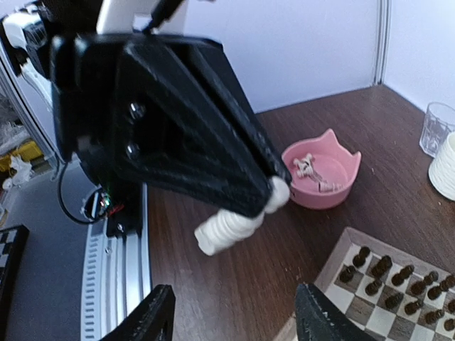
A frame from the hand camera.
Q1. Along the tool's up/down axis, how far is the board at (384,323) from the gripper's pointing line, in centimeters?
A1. Down by 15.3 centimeters

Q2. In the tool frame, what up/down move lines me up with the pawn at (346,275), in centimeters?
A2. Down by 12.3 centimeters

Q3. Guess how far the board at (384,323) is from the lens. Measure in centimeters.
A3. 19.5 centimeters

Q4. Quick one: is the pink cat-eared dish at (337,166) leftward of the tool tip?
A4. No

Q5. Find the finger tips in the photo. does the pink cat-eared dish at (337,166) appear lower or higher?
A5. Higher

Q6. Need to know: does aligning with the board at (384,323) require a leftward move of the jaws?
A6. No

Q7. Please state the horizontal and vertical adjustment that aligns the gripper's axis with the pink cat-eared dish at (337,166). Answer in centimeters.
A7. Right by 18.6 centimeters, then down by 7.0 centimeters

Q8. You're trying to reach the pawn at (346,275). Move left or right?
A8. Right

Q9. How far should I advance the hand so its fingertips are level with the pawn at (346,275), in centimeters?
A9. 10.8 centimeters

